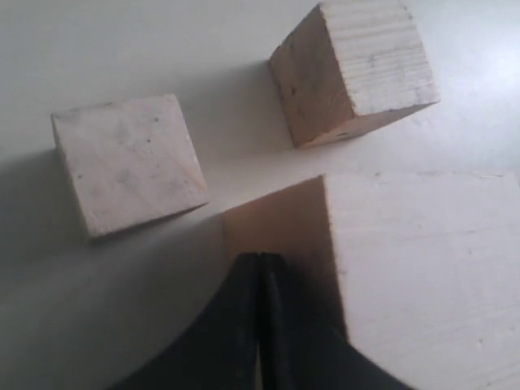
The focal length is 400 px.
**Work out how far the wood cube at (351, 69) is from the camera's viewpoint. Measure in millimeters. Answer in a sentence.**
I'd say 158mm.

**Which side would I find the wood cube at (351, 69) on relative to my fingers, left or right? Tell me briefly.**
Going by the photo, right.

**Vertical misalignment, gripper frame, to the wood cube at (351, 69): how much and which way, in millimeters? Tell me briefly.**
56mm up relative to the gripper axis.

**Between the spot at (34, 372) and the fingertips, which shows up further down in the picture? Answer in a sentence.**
The spot at (34, 372) is further down in the picture.

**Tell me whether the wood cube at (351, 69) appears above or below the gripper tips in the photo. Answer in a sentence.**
In the photo, the wood cube at (351, 69) is above the gripper tips.

